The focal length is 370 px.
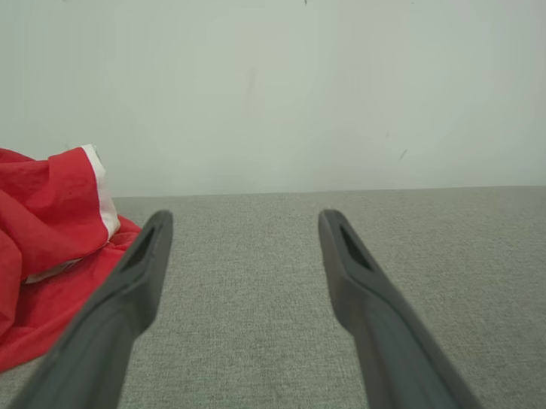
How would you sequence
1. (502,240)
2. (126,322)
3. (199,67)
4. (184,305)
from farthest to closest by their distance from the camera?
1. (199,67)
2. (502,240)
3. (184,305)
4. (126,322)

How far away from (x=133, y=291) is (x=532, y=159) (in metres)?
0.74

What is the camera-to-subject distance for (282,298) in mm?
271

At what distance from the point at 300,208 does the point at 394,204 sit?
0.11 metres

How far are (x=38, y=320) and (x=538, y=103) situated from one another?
73.7 cm

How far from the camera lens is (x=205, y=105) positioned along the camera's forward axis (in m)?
0.57

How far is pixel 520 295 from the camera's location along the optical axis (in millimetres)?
279

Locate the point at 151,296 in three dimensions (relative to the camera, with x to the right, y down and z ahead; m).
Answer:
(-0.028, 0.021, 0.082)

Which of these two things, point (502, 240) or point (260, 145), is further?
point (260, 145)

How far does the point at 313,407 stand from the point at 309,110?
1.534 feet

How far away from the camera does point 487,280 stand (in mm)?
295

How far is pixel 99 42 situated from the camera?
52.2 centimetres

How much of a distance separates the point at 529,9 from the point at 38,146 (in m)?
0.79

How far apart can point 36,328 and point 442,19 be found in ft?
2.06

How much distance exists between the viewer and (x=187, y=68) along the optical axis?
547 mm

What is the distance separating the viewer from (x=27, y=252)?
229mm

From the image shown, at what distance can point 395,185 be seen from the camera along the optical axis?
0.65 metres

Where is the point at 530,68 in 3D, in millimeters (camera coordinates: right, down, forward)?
(397, -210, 590)

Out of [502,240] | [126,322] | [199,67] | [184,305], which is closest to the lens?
[126,322]

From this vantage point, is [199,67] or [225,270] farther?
[199,67]

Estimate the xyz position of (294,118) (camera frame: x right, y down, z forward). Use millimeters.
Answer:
(34, -137, 589)

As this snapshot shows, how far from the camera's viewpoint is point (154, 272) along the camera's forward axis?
0.277 feet

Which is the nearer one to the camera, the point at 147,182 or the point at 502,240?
the point at 502,240
